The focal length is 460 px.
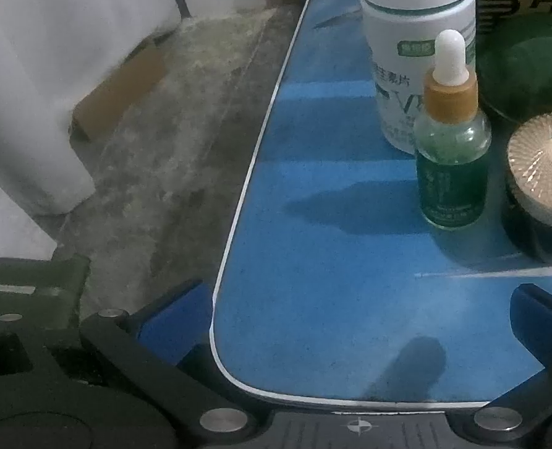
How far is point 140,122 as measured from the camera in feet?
3.662

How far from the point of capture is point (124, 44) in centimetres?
116.7

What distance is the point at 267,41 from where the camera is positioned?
3.890 feet

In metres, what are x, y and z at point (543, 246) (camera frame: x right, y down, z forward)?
(0.112, 0.011, 0.173)

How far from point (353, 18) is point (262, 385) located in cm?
27.5

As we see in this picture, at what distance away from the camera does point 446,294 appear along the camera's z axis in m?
0.188

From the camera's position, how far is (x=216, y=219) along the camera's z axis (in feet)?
2.836

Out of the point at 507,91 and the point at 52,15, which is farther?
the point at 52,15

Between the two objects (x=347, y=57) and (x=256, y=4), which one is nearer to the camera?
(x=347, y=57)

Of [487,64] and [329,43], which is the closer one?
[487,64]

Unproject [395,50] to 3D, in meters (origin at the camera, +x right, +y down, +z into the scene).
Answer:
(0.049, -0.074, 0.182)

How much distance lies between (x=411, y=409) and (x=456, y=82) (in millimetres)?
125

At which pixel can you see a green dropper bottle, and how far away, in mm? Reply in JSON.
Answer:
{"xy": [453, 153], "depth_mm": 165}

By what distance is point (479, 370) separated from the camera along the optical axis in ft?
0.541

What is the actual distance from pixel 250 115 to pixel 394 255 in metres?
0.852

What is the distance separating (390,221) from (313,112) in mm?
95

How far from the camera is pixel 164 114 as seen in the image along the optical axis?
1.109 metres

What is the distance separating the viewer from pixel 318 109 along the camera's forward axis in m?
0.278

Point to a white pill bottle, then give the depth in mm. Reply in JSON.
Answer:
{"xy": [415, 15], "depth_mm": 166}
